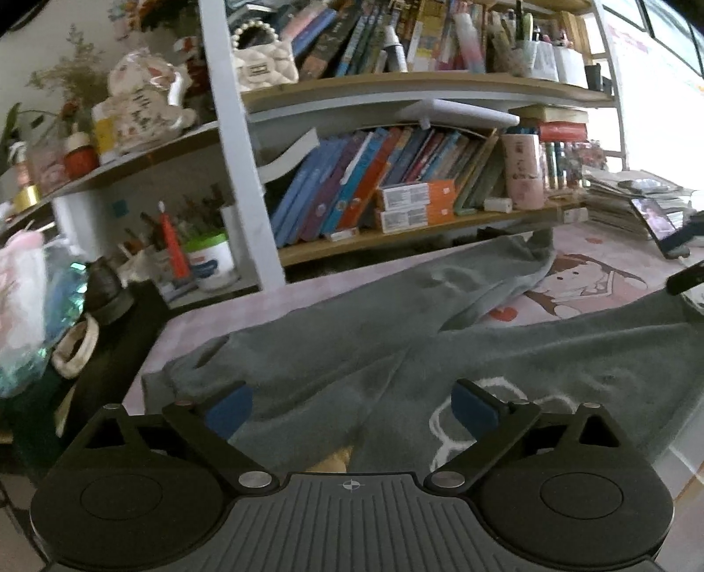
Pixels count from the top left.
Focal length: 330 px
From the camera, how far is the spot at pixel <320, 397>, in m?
0.234 m
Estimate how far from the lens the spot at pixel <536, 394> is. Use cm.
21.7 cm
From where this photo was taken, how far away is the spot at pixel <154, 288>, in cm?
51.5 cm
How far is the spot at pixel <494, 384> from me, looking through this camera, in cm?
23.3 cm
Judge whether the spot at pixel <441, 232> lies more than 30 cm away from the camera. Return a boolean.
true
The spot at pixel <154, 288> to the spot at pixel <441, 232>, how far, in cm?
55.3 cm
